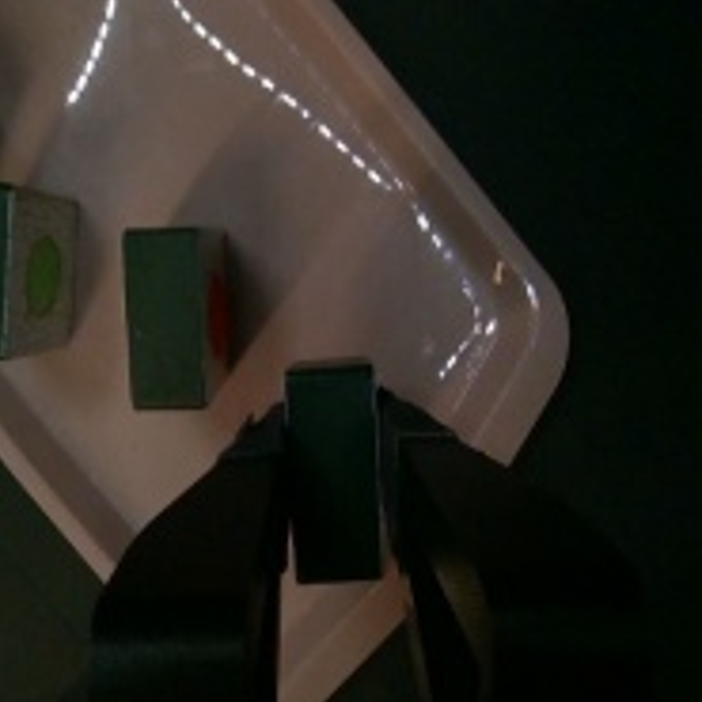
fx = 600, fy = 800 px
Find a pink tray. Give the pixel, then the depth in meters.

(309,104), 0.184 m

Give me the depth of the dark sushi block located at (332,502).

0.133 m

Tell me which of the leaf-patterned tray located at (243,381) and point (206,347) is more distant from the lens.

can't see any leaf-patterned tray

